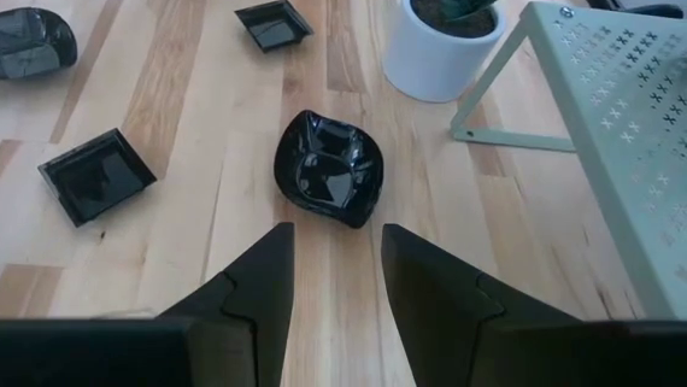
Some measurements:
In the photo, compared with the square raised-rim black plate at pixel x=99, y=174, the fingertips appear lower.
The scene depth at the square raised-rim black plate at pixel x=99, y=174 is 29.6cm.
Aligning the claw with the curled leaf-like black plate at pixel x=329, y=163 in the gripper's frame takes 1.1cm to the right and 4.6cm down.
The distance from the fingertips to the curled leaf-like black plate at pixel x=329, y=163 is 20.6cm.
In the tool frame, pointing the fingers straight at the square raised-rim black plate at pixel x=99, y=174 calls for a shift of 16.5cm to the left and 4.8cm down.
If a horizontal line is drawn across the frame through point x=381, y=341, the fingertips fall above it.
